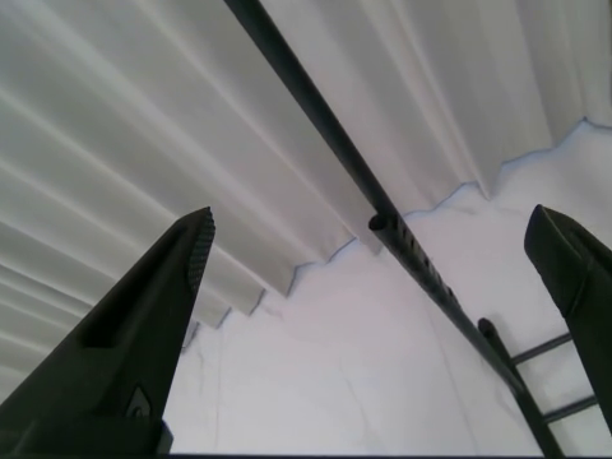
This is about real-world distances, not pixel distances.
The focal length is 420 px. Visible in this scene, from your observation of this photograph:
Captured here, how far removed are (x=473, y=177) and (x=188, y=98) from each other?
2.781 ft

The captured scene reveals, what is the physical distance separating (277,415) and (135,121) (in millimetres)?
919

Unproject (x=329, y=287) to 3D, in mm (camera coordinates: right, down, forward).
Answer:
(82, 200, 1429)

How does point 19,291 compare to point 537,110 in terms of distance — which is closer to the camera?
point 537,110

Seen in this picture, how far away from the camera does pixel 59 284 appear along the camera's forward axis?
1368 millimetres

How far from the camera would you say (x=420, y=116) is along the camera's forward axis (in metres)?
1.122

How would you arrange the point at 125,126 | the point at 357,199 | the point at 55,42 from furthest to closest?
1. the point at 357,199
2. the point at 125,126
3. the point at 55,42

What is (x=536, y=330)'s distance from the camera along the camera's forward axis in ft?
3.197

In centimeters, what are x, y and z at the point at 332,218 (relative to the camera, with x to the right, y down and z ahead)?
(8.7, -3.5, 137.0)

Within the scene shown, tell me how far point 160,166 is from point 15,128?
1.057 feet

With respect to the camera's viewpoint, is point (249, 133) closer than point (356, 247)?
Yes

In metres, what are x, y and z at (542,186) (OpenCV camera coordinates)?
(0.697, -0.126, 1.174)

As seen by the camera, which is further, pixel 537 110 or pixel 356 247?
pixel 356 247

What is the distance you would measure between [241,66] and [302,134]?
23.4 cm

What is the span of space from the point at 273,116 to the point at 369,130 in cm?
26.8

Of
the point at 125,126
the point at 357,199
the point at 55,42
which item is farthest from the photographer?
the point at 357,199

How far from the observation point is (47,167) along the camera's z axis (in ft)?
3.573

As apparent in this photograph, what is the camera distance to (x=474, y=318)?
1.077 metres

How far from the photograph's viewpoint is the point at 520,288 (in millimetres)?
1050

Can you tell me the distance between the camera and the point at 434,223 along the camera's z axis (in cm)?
132.8

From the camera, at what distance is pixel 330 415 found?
116.2 centimetres

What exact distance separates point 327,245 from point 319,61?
656 millimetres

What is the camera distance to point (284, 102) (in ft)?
3.421
